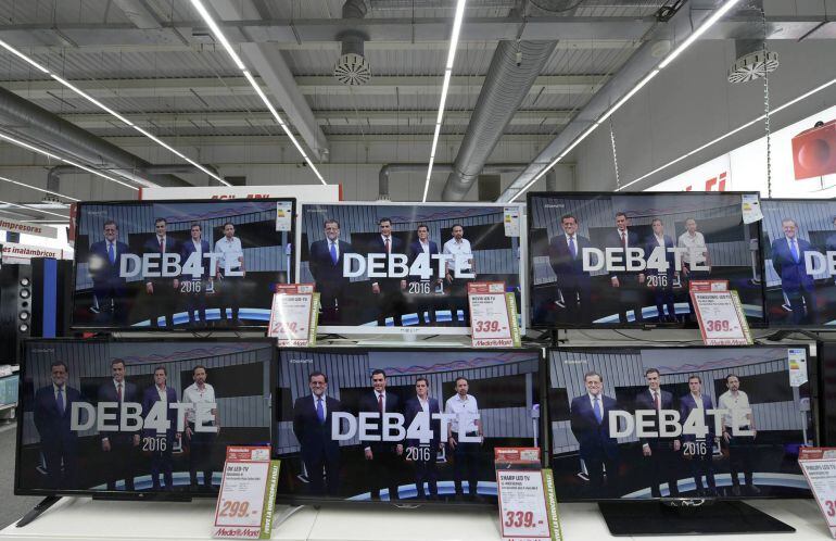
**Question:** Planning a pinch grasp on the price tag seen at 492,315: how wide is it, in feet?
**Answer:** 0.5

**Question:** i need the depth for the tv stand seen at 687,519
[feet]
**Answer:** 5.3

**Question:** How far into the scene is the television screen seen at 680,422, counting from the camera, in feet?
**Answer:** 5.5

